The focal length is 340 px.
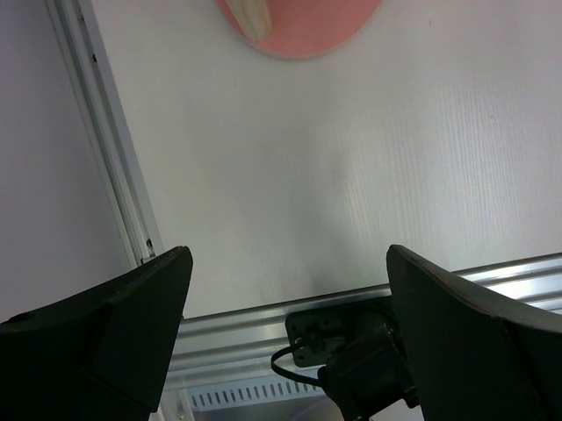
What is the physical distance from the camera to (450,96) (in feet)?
1.18

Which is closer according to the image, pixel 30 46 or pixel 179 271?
pixel 179 271

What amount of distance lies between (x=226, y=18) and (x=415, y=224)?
1.008 ft

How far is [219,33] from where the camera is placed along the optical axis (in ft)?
1.21

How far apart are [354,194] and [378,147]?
5.8 centimetres

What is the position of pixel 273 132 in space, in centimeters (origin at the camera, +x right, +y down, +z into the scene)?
(-1.3, -8.8, 38.2)

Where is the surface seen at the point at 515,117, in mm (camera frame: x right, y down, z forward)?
(243, -99, 358)

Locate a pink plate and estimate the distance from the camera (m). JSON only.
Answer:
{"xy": [299, 26], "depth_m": 0.339}

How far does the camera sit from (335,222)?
0.40 metres

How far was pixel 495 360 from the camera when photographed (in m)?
0.07

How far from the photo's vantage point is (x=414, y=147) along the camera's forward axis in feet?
1.22

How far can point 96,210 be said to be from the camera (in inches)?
16.51

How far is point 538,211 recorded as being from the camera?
375mm

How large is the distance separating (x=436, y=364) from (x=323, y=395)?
39.3 cm

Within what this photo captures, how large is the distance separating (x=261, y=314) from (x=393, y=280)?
31.2cm

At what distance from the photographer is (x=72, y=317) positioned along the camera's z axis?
74 mm

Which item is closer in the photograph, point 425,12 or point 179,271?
point 179,271

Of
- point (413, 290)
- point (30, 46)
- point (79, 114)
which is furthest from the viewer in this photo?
point (79, 114)
